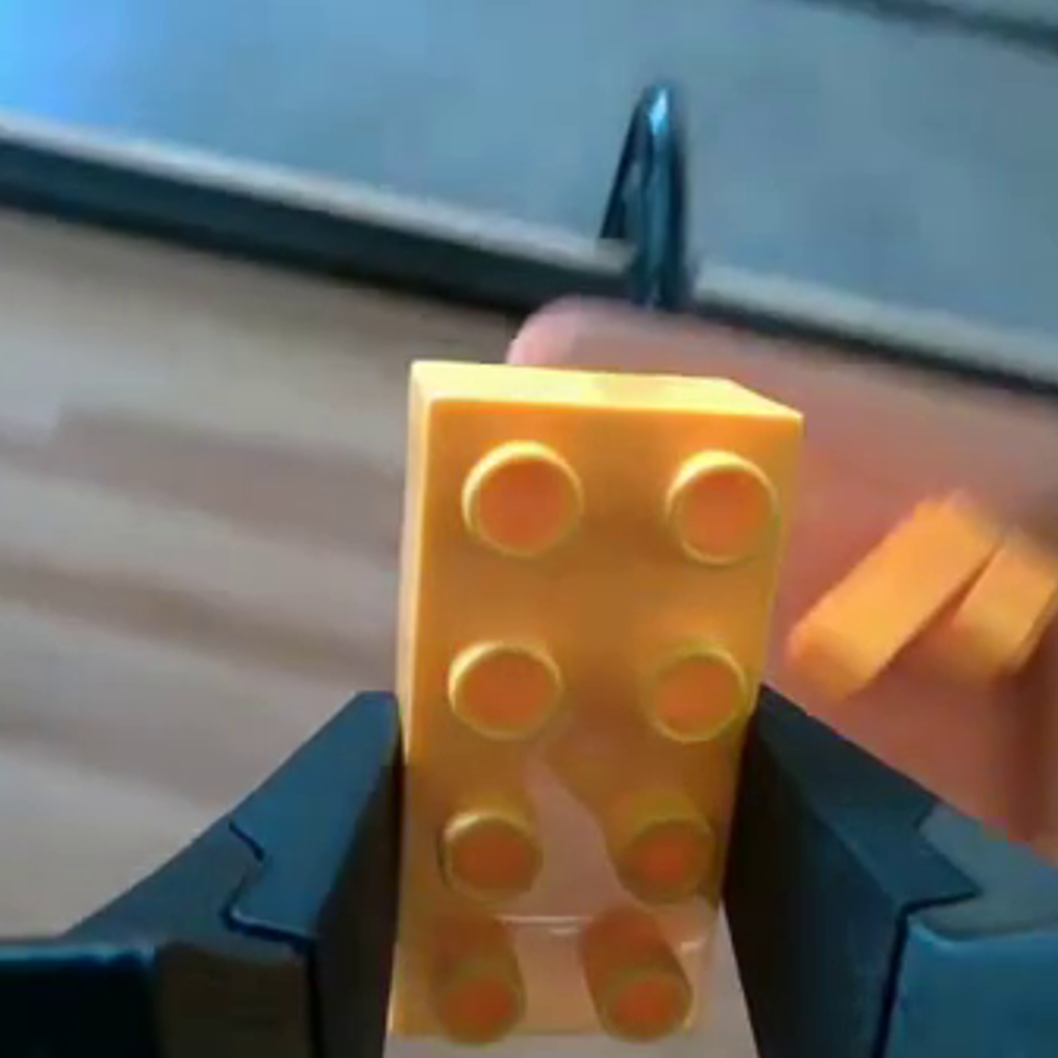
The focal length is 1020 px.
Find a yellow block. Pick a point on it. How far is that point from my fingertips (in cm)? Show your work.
Where the fingertips would meet: at (548, 726), depth ≈ 10.9 cm
Yellow block: at (588, 695), depth ≈ 8.9 cm
Forward = object depth − fingertip depth = 8.9 − 10.9 = -2.0 cm
Right of the fingertips ≈ 0.2 cm
Down from the fingertips ≈ -0.6 cm
Total distance = √(forward² + right² + down²) = √((-2.0)² + 0.2² + (-0.6)²) = 2.1 cm
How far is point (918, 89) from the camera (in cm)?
156.8
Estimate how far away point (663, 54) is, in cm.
157.1
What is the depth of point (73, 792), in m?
0.30
